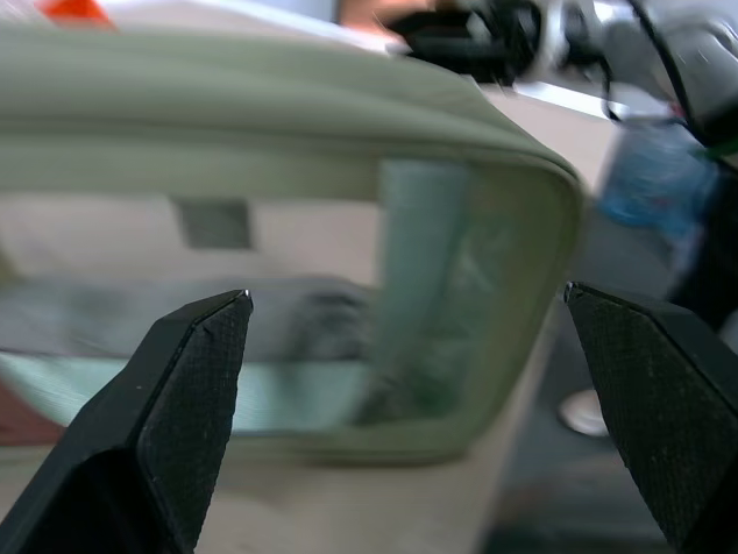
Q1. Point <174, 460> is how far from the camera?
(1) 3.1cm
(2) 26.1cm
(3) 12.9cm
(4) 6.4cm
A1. 4

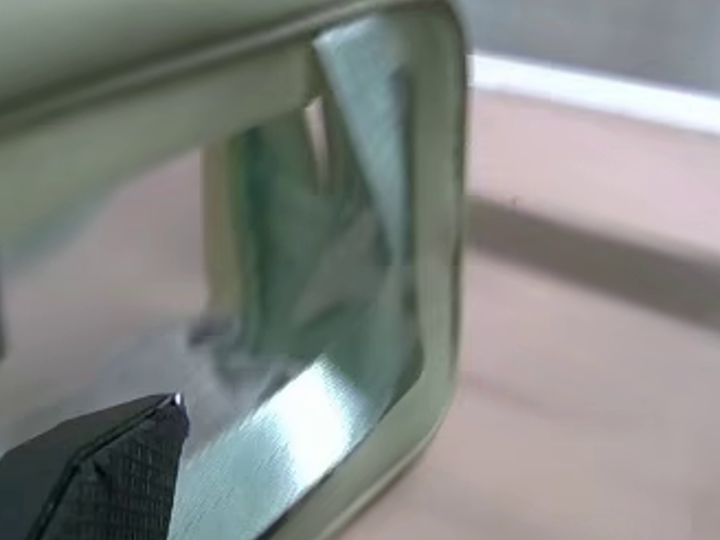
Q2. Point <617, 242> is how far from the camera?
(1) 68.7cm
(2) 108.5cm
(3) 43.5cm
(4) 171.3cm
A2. 3

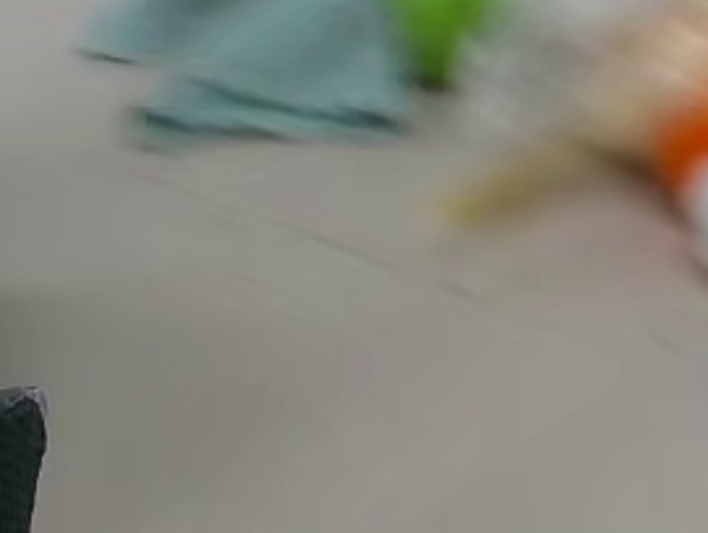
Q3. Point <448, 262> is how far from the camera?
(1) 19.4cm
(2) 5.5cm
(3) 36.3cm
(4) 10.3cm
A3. 3

